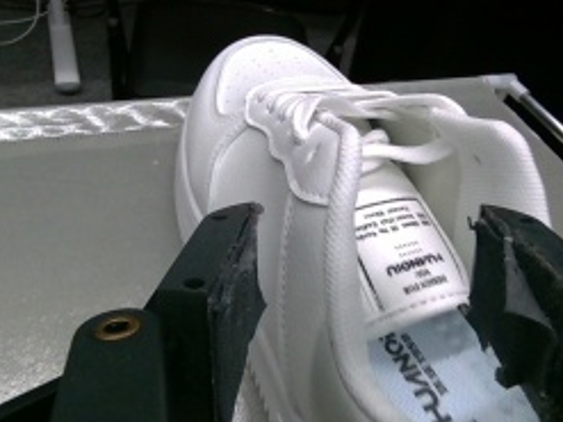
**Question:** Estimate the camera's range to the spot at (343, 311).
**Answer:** 0.115m.

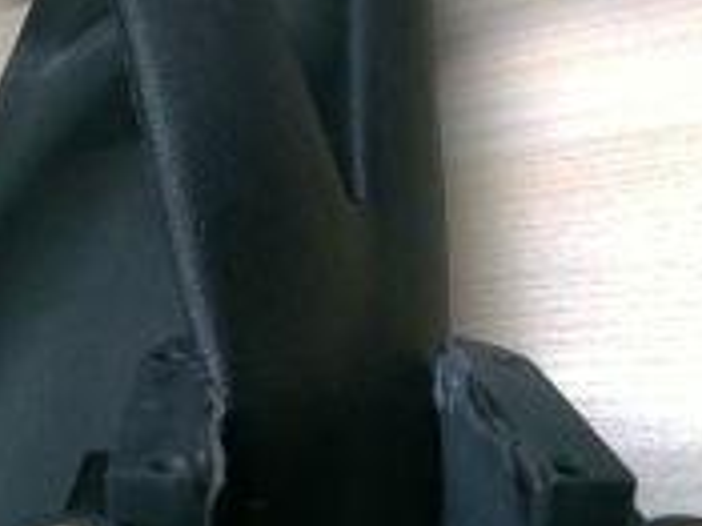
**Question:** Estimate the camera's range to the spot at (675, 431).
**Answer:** 0.115m.

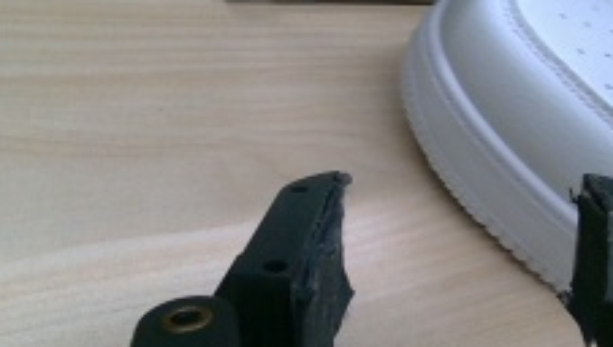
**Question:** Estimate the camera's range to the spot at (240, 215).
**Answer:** 0.172m.

